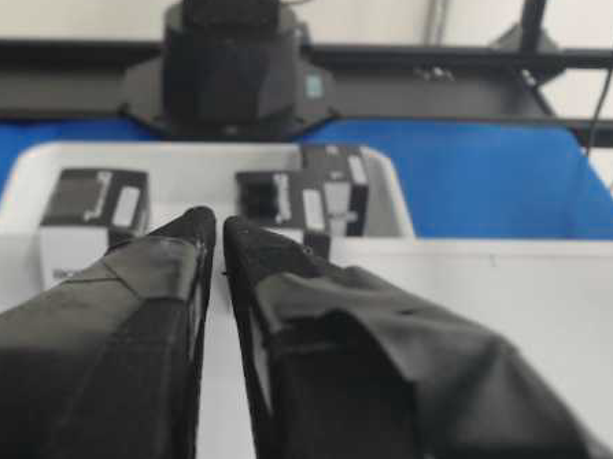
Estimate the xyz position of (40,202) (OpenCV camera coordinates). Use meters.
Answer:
(-0.199, -0.020, 0.642)

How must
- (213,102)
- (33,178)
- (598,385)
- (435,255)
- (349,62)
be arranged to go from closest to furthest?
(598,385)
(435,255)
(33,178)
(213,102)
(349,62)

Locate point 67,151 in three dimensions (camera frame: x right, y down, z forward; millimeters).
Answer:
(-188, -62, 677)

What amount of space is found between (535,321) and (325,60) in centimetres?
52.5

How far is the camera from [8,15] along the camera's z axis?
1.57 m

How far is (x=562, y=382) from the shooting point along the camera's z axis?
1.422 ft

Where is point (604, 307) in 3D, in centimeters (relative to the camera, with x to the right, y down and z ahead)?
(16.0, 4.2, 48.4)

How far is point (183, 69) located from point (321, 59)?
0.22 meters

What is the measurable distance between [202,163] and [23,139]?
0.18m

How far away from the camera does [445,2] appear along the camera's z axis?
1645mm

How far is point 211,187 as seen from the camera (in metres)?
0.69

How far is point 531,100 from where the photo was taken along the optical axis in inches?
34.72

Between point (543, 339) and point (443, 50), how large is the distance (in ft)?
1.80

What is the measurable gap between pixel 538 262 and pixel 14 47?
2.031 ft

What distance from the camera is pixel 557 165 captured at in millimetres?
768

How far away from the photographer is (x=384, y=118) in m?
0.82

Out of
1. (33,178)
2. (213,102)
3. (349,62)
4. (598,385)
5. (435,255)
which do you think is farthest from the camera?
(349,62)

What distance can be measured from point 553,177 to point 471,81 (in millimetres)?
201

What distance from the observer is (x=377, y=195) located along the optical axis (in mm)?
675

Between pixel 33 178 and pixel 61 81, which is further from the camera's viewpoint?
pixel 61 81

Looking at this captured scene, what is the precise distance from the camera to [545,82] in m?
0.96

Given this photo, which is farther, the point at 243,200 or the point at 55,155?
the point at 55,155

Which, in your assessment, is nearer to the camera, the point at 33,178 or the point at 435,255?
the point at 435,255
